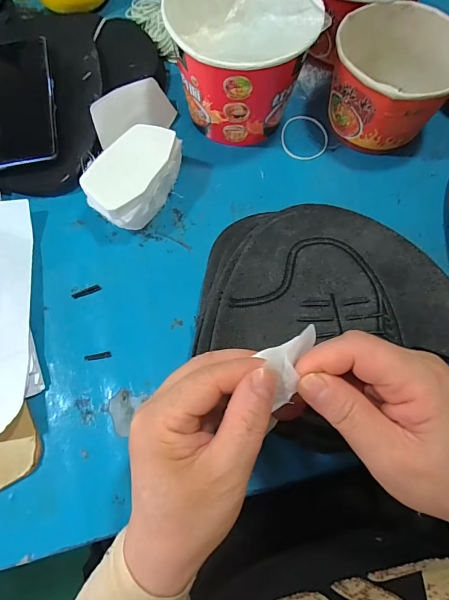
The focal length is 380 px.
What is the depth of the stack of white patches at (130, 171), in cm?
35.2
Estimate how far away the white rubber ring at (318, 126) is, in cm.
40.5
